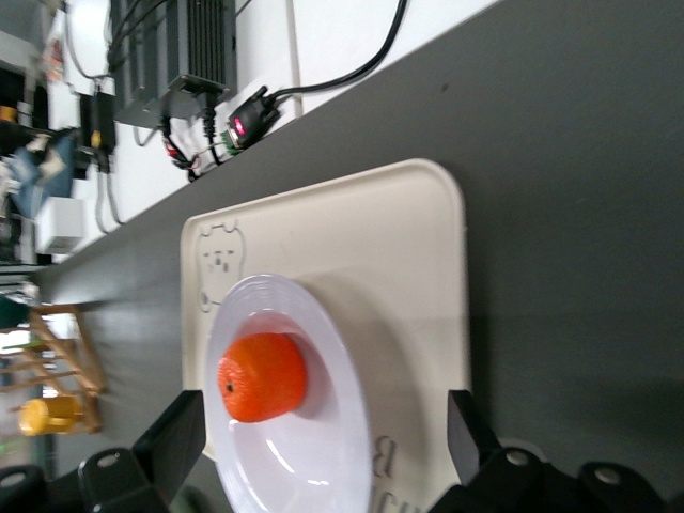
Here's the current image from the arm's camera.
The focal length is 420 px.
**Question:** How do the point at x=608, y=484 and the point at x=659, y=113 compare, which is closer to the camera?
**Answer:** The nearer one is the point at x=608, y=484.

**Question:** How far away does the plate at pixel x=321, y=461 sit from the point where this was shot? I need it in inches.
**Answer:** About 13.0 in.

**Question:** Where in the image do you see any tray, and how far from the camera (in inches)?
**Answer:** x=417, y=278, 10.3 in

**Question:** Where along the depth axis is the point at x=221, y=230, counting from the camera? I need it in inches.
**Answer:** It's about 17.6 in away.

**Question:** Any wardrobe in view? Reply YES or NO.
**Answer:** NO

